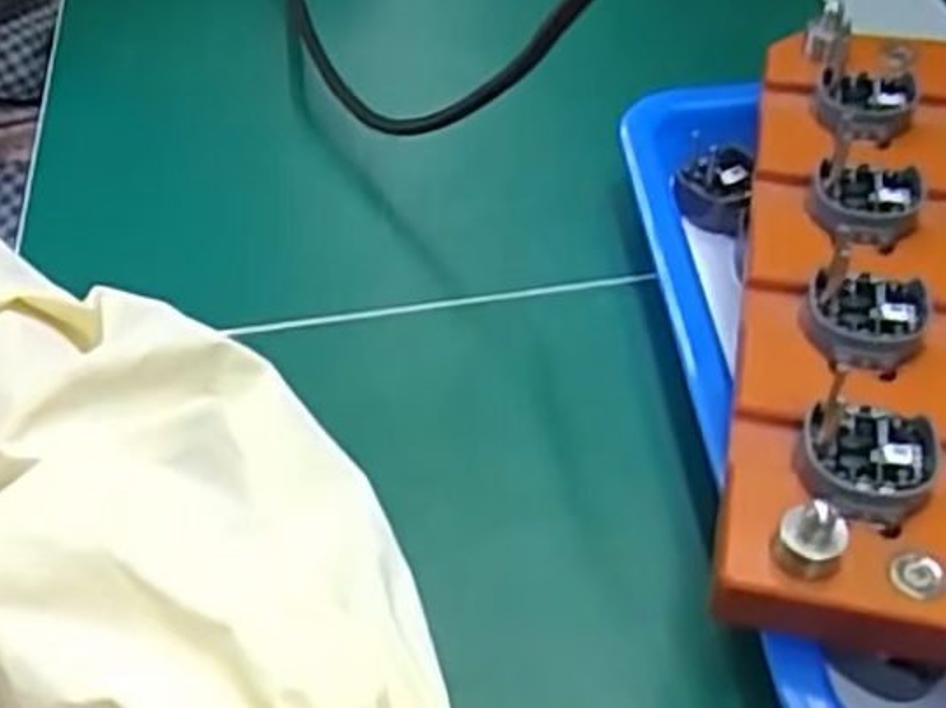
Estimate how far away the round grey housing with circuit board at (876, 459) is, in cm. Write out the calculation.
Opposite edges: (795, 466), (939, 466)
Physical size: about 2.9 cm
Size in pixels = 939 - 795 = 144 px
Focal length: about 1100 px
Depth = focal length * physical size / size in pixels = 1100 * 2.9 / 144 = 22.2 cm
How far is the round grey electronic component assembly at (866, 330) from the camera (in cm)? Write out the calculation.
Opposite edges: (800, 320), (930, 320)
Physical size: about 2.9 cm
Size in pixels = 930 - 800 = 130 px
Depth = focal length * physical size / size in pixels = 1100 * 2.9 / 130 = 24.5 cm
